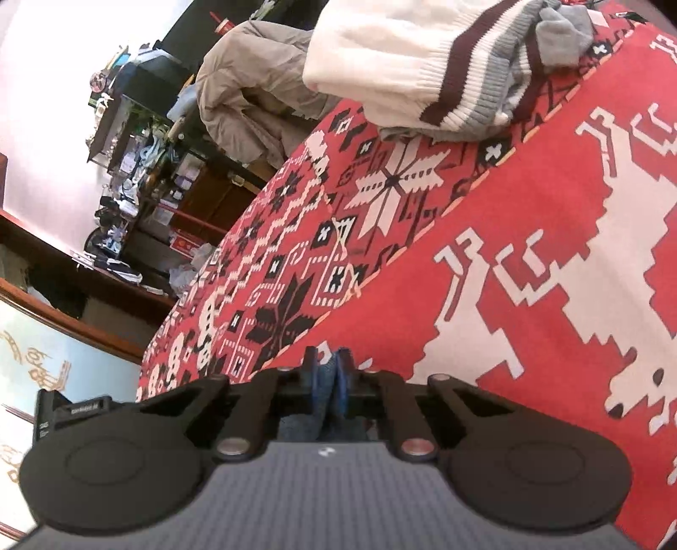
Along the camera's viewing axis, the tan garment near x=254, y=85 is 79cm out.
In camera coordinates, the red patterned cloth near x=508, y=254 has a depth of 13cm.
From where the picture was taken, the white striped sweater near x=423, y=59 is about 16cm away.
Pixel x=164, y=264 sits 234cm from the camera.
